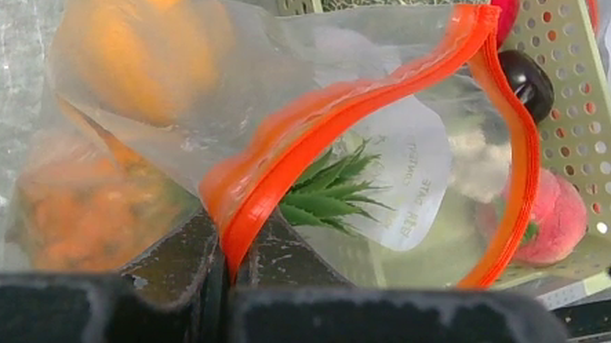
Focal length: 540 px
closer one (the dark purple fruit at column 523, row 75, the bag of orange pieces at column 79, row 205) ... bag of orange pieces
